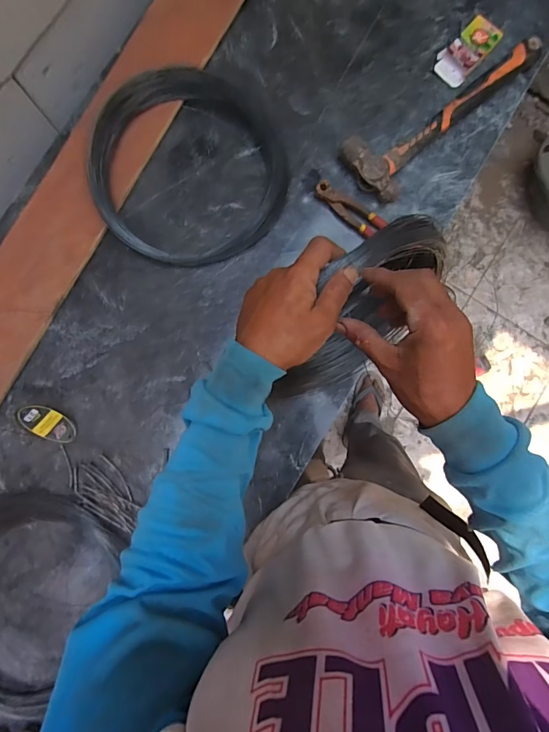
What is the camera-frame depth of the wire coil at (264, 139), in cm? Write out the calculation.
Edge pixels: (87, 166), (289, 166)
True size across the line of sight ≈ 30.8 cm
Size in pixels = 289 − 87 = 202 px
Focal length ≈ 390 px
Distance from the camera = focal length × true size / size in pixels = 390 × 30.8 / 202 = 59.5 cm
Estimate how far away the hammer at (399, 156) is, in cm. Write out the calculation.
Edge pixels: (371, 193), (533, 35)
True size across the line of sight ≈ 36.1 cm
Size in pixels = √((533 − 371)² + (193 − 35)²) = 226 px
Distance from the camera = focal length × true size / size in pixels = 390 × 36.1 / 226 = 62.3 cm
